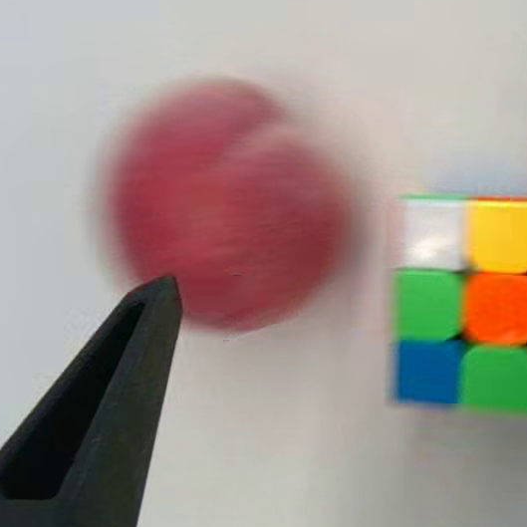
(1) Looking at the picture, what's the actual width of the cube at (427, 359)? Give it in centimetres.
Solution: 1.6 cm wide.
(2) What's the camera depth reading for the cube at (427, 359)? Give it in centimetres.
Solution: Around 16.9 cm.
